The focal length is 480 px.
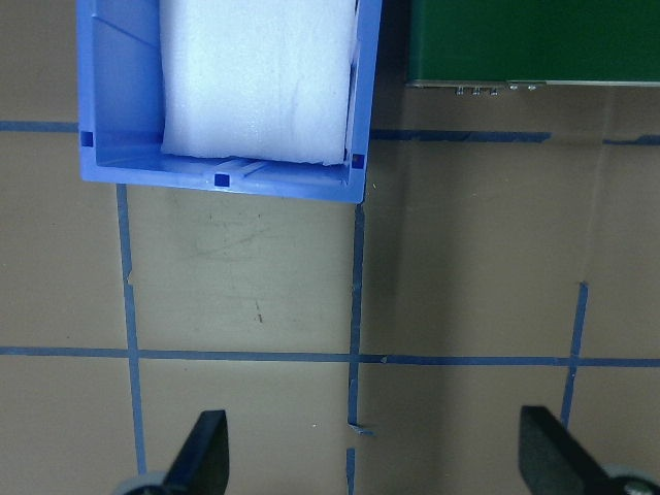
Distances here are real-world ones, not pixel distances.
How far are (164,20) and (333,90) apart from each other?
15.7 cm

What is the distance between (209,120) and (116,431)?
14.56 inches

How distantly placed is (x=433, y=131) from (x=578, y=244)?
7.59 inches

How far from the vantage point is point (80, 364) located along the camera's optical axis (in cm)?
52.5

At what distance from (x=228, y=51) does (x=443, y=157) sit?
0.224 meters

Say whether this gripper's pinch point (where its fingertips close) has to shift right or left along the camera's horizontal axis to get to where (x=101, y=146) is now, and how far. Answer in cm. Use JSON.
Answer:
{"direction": "left", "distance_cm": 17.8}

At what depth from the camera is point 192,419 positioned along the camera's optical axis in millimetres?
541

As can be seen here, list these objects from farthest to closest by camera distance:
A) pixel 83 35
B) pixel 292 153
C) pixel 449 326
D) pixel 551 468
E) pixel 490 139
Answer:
1. pixel 449 326
2. pixel 490 139
3. pixel 292 153
4. pixel 83 35
5. pixel 551 468

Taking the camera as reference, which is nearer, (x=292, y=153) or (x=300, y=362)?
(x=292, y=153)

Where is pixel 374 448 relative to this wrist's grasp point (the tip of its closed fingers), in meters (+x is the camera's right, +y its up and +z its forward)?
(0.036, -0.171, 0.389)

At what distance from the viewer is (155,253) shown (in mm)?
496

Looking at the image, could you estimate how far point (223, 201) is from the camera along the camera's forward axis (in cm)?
48.3

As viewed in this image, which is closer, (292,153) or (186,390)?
(292,153)

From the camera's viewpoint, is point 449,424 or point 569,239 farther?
point 449,424

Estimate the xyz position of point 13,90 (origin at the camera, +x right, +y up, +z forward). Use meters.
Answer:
(-0.306, 0.153, 0.457)

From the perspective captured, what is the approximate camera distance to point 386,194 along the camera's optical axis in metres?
0.482

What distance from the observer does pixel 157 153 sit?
431 millimetres

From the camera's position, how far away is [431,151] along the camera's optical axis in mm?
472

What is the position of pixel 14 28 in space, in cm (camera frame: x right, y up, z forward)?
(-29.7, 20.7, 44.4)

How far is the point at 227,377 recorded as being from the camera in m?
0.529

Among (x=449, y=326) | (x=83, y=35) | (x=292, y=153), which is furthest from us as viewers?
(x=449, y=326)

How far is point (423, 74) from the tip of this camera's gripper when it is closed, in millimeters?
305

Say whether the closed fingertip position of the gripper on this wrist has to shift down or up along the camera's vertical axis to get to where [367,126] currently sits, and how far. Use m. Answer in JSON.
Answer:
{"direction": "up", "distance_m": 0.142}

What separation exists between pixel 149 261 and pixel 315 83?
0.816ft

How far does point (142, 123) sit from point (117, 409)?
32.8cm

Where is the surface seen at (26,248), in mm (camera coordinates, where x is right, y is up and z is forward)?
(-317, 1, 494)

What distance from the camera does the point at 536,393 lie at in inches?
21.05
